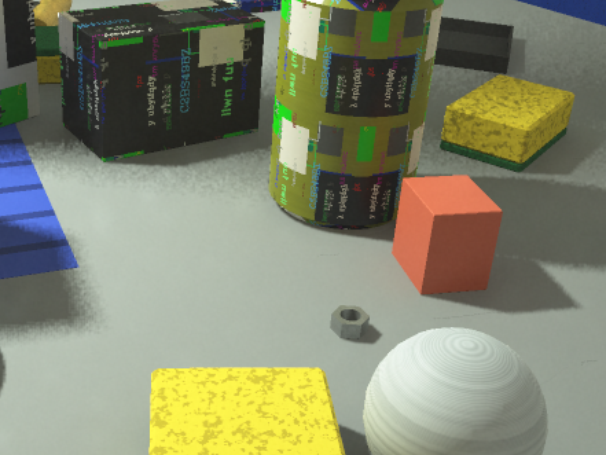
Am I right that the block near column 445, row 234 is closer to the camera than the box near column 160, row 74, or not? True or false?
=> true
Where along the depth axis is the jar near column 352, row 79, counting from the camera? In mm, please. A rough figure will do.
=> 487
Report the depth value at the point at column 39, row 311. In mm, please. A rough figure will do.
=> 437
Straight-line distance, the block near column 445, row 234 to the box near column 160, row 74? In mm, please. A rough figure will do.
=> 229
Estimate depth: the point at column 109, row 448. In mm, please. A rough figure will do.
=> 359
